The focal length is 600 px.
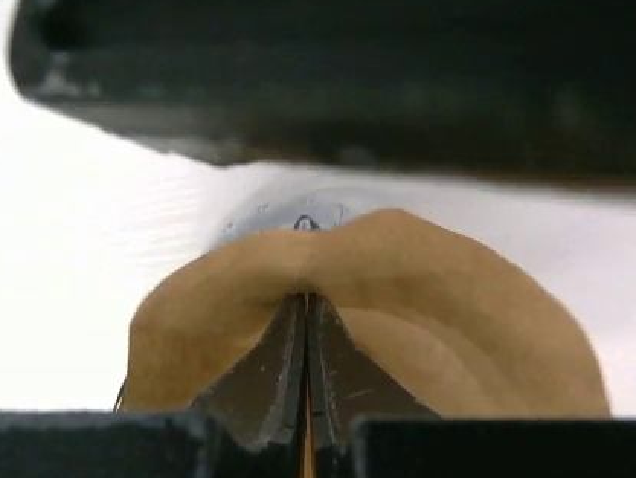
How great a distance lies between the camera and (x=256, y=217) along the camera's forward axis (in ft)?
0.95

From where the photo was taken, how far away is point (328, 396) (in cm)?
8.3

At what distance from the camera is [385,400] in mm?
81

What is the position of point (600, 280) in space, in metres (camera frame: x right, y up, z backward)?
(0.145, -0.021, -0.309)

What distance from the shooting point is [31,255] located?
28.5cm

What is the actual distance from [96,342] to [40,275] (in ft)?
0.14

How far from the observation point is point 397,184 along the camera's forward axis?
0.29 meters

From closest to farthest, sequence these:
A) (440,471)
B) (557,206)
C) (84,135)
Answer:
(440,471), (84,135), (557,206)

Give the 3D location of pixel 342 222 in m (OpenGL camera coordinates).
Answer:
(0.011, 0.009, -0.293)

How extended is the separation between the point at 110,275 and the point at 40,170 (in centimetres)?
5.9

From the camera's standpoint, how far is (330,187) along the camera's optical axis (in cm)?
29.1

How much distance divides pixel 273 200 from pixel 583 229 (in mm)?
158

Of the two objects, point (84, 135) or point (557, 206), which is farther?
point (557, 206)

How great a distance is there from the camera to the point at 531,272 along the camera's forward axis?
306mm

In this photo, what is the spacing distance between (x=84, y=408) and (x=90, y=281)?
6.5cm

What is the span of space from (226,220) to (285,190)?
0.106ft

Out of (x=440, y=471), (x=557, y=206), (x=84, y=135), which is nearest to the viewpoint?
(x=440, y=471)

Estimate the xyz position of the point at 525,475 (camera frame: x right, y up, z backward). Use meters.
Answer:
(0.011, -0.013, -0.033)

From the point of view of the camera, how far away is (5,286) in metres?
0.29

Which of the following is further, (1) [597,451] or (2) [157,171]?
(2) [157,171]

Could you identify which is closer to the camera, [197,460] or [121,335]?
[197,460]

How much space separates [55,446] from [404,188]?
26.9 cm

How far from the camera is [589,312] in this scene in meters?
0.31
